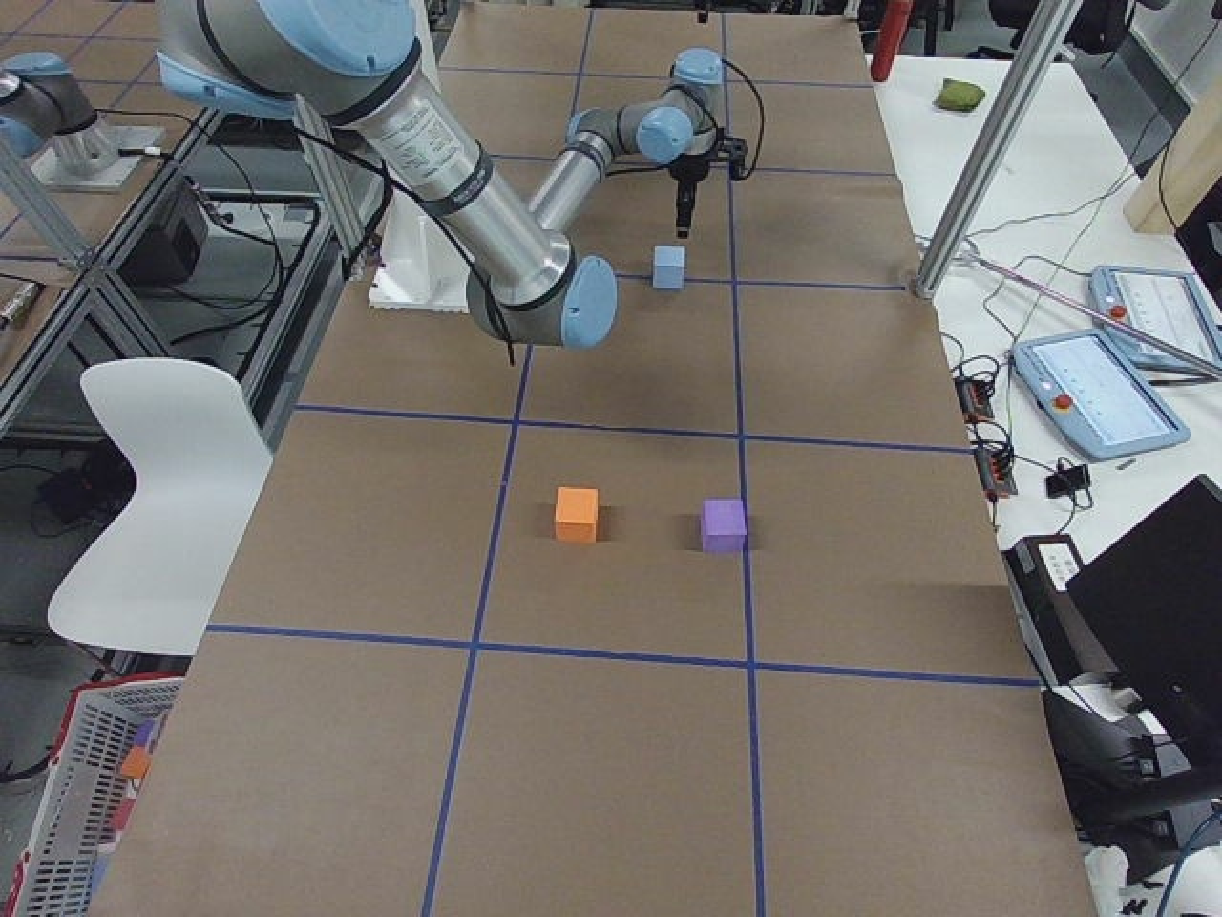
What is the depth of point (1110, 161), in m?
1.877
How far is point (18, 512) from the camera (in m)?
1.963
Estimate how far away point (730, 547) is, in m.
1.101
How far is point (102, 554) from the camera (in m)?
1.525
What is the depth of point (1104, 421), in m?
1.350
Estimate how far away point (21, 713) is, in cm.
166.1
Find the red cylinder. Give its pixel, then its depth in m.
(892, 29), 2.012 m
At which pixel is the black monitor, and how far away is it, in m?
(1154, 600), 0.866 m
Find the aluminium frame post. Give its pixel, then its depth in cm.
(1047, 29), 101.3 cm
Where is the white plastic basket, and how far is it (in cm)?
(107, 732), 165.7 cm
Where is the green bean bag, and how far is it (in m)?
(961, 96), 2.015 m
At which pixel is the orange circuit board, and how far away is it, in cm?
(995, 465), 127.7 cm
